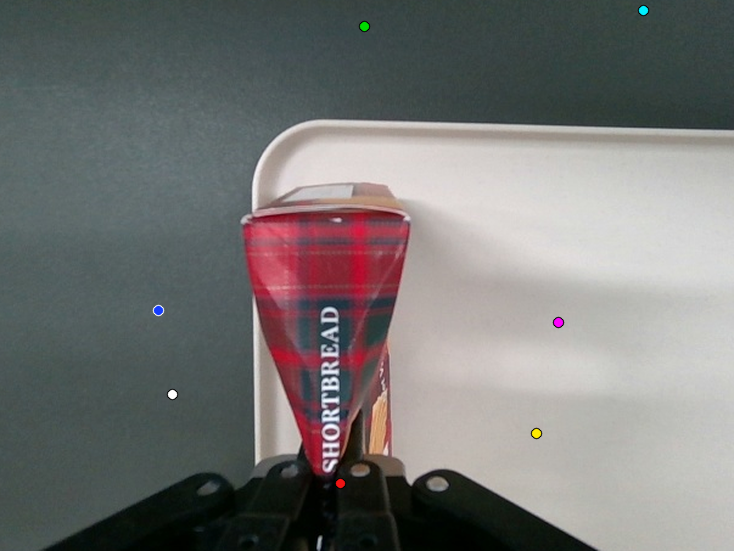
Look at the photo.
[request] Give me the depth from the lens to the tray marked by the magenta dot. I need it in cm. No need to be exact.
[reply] 24
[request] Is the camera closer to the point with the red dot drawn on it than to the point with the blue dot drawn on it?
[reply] yes
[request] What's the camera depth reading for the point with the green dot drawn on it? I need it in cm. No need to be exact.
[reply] 23
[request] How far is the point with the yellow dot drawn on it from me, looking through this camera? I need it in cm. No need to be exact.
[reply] 25
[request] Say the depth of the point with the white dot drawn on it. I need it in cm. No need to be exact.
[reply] 25
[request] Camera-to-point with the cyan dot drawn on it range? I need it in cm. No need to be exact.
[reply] 22
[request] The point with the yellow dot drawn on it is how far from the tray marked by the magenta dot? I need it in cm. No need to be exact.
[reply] 6
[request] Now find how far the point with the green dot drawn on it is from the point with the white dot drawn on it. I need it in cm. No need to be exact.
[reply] 21
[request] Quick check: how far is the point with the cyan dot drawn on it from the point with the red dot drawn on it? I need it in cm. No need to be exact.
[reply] 24
